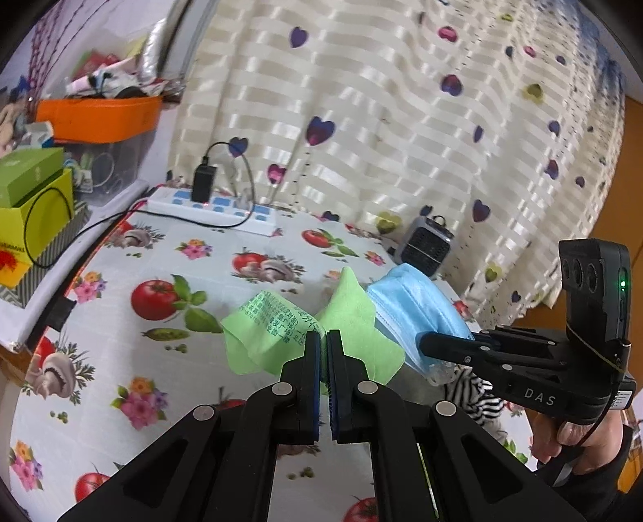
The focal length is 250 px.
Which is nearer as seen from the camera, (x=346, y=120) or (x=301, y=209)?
(x=346, y=120)

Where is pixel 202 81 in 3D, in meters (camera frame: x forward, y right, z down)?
(0.375, -0.241, -0.373)

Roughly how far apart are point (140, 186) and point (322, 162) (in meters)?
0.43

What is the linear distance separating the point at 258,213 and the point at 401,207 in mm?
375

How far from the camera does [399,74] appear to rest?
0.41 m

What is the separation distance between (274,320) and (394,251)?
54.5 cm

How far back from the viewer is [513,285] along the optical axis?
811 mm

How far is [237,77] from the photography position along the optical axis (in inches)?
14.75

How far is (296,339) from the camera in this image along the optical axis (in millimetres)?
131

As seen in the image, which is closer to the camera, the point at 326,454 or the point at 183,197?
the point at 326,454

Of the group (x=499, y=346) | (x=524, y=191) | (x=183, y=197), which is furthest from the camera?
(x=524, y=191)

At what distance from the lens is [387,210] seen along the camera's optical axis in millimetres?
635

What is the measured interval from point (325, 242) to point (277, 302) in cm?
40.9

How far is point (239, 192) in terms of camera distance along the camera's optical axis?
54.3 centimetres

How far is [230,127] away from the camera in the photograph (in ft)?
1.45

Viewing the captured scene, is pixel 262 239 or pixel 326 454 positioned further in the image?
pixel 262 239

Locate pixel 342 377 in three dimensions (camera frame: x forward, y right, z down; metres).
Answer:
(0.083, 0.008, 0.041)

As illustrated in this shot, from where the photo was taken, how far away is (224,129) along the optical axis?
441 millimetres

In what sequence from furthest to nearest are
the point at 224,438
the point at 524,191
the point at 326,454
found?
the point at 524,191, the point at 326,454, the point at 224,438

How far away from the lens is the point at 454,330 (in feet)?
0.52

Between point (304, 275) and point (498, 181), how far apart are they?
59.6 cm

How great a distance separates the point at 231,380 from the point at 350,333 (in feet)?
0.54

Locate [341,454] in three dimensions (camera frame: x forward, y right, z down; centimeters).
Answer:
(19.9, 2.1, 19.4)
